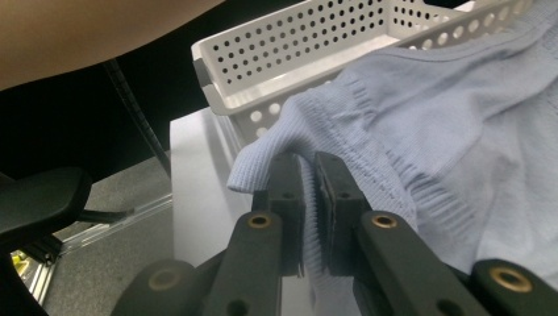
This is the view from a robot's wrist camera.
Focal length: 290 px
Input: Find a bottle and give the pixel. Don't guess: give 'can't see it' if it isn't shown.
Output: can't see it
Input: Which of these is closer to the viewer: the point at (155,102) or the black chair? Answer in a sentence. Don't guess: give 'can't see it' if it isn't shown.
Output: Of the two, the point at (155,102) and the black chair, the one nearest the camera is the black chair.
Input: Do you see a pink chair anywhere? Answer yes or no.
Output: no
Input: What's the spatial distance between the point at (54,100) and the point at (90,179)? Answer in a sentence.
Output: The distance separating the point at (54,100) and the point at (90,179) is roughly 113.9 cm.
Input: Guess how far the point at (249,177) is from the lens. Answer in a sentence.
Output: The range from the camera to the point at (249,177) is 10.7 cm.
